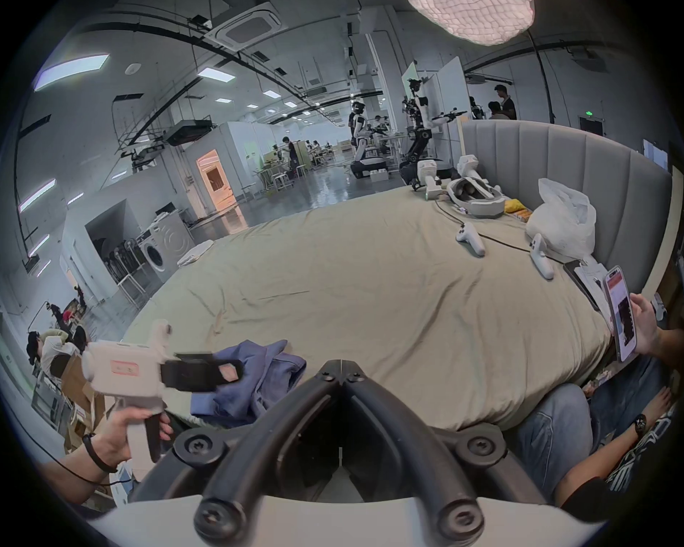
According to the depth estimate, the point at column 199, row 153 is 533.6 cm from the camera.
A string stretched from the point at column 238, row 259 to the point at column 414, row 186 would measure 95.2 cm.
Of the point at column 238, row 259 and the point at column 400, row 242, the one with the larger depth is the point at column 238, row 259.
